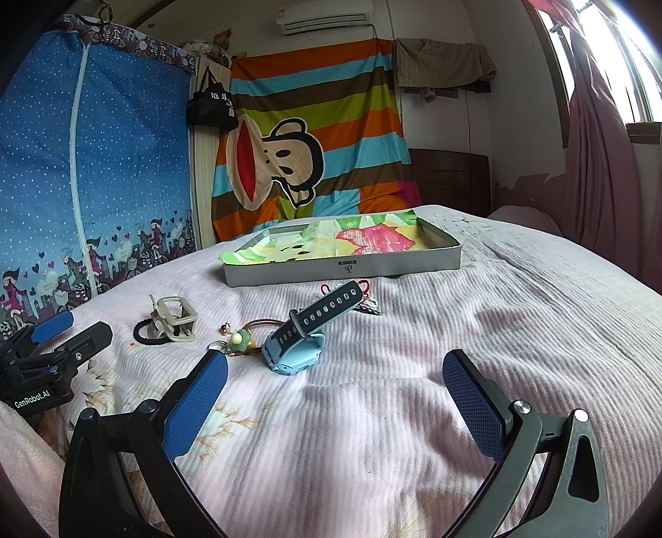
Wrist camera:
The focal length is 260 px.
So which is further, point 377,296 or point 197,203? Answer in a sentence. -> Point 197,203 is further away.
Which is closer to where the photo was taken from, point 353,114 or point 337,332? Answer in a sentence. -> Point 337,332 is in front.
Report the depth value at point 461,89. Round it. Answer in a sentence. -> The depth is 1.4 m.
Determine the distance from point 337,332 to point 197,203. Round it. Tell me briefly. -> Somewhere around 1.5 m.
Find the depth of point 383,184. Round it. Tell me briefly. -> Depth: 1.5 m.
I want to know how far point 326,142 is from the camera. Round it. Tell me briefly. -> Looks like 1.6 m.
